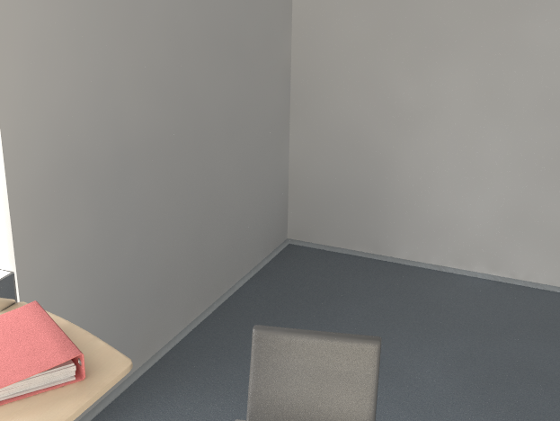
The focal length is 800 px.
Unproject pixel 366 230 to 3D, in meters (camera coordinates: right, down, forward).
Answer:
(0.68, 0.16, 6.23)

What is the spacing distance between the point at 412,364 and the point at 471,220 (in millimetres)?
1521

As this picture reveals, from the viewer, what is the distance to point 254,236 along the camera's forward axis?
5.91 metres

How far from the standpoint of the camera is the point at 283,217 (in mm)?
6387

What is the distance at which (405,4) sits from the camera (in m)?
5.56

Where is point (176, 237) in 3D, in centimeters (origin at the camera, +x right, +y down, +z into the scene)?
(-62, 16, 481)

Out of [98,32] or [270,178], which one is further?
[270,178]

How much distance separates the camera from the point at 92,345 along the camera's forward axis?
2019 mm

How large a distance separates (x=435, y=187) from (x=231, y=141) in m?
1.61

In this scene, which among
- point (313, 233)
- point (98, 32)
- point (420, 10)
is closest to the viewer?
point (98, 32)

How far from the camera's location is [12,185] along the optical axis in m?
3.42

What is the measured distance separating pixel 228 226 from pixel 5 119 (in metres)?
2.33

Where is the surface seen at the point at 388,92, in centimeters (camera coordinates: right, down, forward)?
(79, -86, 581)

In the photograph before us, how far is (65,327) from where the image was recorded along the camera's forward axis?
210 cm

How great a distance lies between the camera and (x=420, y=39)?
560 centimetres

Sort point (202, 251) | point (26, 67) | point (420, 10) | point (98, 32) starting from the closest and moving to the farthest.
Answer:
point (26, 67) → point (98, 32) → point (202, 251) → point (420, 10)

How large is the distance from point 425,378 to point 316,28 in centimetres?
270

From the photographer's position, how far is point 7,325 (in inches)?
78.7

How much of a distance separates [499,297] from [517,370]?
0.99m

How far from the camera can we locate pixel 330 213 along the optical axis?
6.31m

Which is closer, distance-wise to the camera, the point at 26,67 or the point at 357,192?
the point at 26,67

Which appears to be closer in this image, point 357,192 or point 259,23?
point 259,23

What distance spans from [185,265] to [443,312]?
179 cm
